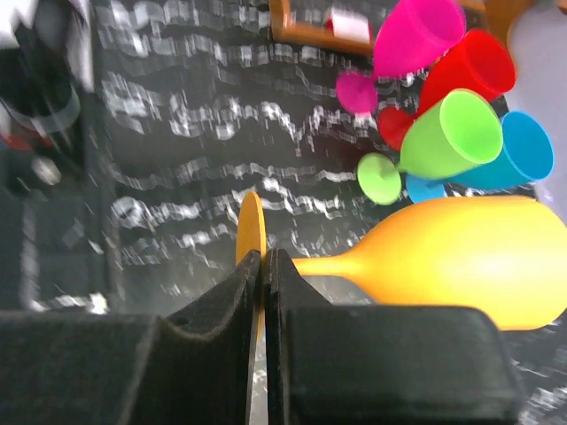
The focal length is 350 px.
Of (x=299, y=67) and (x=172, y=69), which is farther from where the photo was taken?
(x=299, y=67)

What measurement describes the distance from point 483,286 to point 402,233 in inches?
1.83

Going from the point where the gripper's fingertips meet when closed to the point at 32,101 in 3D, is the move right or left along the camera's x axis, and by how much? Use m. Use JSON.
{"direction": "left", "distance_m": 0.208}

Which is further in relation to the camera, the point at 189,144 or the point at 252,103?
the point at 252,103

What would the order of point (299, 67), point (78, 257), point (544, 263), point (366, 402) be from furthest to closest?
1. point (299, 67)
2. point (78, 257)
3. point (544, 263)
4. point (366, 402)

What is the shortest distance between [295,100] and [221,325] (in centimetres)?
46.7

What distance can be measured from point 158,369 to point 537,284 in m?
0.197

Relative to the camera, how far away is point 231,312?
0.262ft

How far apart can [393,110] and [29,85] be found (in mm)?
475

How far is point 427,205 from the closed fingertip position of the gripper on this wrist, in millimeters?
106

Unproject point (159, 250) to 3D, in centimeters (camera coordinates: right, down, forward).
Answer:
(-13.7, 3.8, 38.3)

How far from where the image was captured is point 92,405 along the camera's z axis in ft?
0.095

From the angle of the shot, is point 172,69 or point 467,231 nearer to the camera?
point 467,231

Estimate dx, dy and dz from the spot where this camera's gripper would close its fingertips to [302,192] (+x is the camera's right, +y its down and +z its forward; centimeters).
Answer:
(3.2, -4.7, 31.3)

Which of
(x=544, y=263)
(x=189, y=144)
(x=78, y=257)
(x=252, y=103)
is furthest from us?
(x=252, y=103)

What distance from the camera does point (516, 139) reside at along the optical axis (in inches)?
16.76

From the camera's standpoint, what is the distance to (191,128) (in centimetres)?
43.2

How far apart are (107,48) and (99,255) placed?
0.254 meters

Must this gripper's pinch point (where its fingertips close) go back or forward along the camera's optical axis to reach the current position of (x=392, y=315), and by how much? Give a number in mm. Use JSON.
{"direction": "back", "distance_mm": 115}

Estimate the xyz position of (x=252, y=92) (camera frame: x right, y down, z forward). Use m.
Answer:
(-0.044, -0.168, 0.475)

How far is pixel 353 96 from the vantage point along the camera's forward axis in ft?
1.748

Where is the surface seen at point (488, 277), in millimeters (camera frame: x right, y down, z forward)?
(102, 31, 172)

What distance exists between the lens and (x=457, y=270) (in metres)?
0.172

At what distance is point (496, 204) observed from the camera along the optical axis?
0.192 m

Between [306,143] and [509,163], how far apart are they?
0.244 meters

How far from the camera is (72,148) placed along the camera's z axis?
0.378 meters

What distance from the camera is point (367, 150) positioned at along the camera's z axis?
20.35 inches
